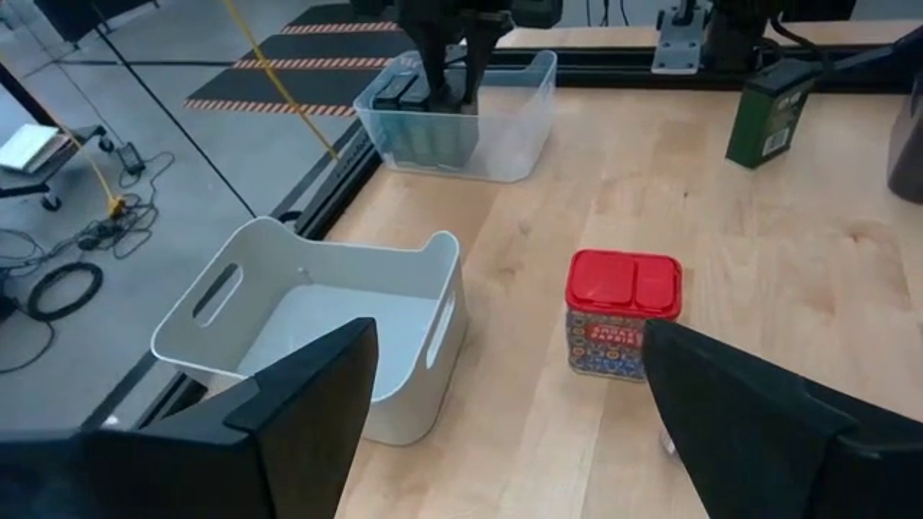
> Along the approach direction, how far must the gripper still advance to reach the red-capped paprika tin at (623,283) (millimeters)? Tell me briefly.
I'd say 160 millimeters.
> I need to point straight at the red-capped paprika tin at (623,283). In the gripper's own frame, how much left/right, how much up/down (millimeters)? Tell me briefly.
Shift 83 millimeters to the right and 50 millimeters down.
